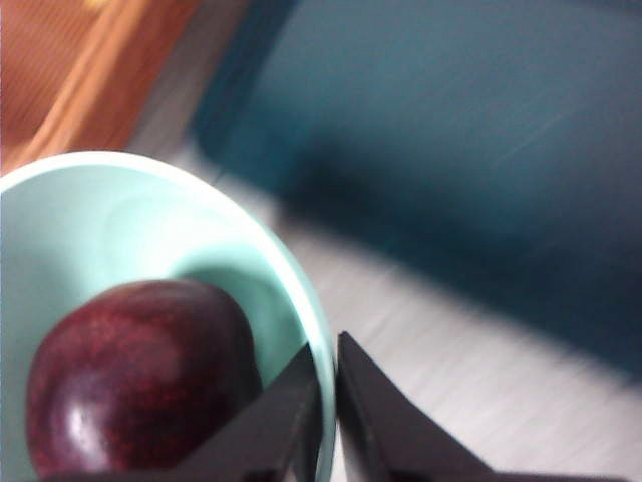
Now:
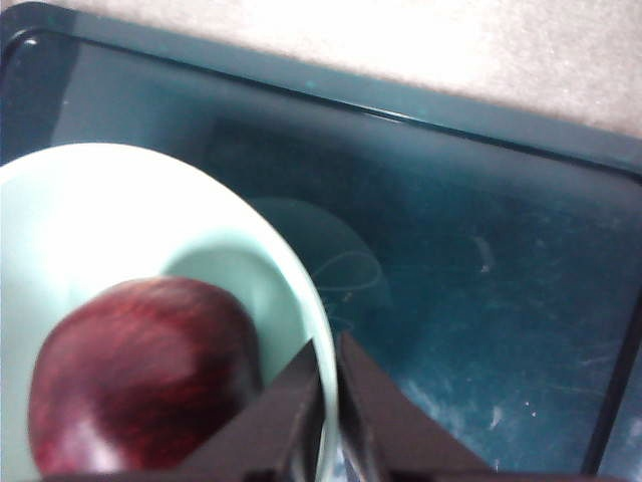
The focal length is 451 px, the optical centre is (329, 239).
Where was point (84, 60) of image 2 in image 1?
out of view
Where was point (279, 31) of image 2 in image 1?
out of view
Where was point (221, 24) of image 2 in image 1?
out of view
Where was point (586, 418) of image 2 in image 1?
out of view
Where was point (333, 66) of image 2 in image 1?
out of view
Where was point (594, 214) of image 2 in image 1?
out of view
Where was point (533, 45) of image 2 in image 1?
out of view
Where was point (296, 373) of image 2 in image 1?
on the gripper
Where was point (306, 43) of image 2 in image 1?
out of view
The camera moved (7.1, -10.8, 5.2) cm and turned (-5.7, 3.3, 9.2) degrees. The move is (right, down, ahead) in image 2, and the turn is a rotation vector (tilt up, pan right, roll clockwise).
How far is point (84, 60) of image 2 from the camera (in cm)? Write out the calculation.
Match in image 1: out of view, so can't triangulate
Depth by eye ≈ 17.3 cm
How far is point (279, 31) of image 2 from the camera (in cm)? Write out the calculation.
Match in image 1: out of view, so can't triangulate
Depth by eye ≈ 15.9 cm
